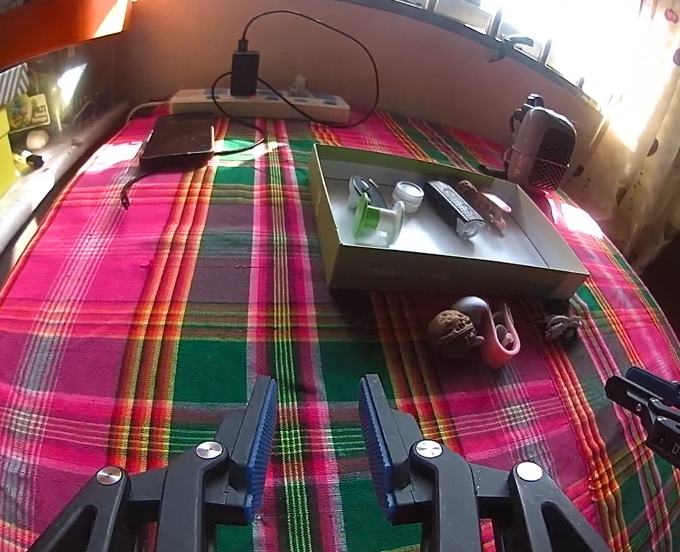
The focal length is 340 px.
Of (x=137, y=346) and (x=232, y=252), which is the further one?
(x=232, y=252)

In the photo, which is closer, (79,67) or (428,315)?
(428,315)

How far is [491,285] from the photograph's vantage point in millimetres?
231

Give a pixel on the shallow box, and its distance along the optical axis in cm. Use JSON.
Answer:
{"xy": [452, 272], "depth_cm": 21.5}

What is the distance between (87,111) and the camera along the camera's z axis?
35.1cm

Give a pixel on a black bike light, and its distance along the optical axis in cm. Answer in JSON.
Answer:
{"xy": [455, 207], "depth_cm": 28.4}

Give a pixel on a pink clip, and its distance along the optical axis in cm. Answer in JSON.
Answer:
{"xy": [503, 343], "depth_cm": 19.6}

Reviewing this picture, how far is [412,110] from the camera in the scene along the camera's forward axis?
0.580 meters

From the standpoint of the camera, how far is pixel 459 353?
180 millimetres

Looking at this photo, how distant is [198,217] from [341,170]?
0.140m

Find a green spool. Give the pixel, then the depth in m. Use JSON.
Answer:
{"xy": [373, 215], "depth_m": 0.239}

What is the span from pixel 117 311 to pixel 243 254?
9.1 centimetres

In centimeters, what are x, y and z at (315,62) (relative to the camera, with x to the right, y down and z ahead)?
(-3.4, -36.6, 49.2)

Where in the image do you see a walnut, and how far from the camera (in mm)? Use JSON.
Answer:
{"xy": [451, 330], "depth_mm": 179}

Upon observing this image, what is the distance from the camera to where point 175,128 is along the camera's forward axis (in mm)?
331

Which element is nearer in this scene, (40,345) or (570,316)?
(40,345)

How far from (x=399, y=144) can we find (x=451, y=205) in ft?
0.659

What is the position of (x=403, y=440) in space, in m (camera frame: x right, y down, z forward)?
(0.018, 0.044, 0.082)

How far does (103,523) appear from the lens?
1.64 inches

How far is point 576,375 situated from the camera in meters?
0.205

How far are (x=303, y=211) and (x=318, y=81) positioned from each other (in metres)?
0.379

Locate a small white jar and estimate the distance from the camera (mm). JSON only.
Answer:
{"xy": [408, 193], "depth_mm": 289}

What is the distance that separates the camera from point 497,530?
60 mm
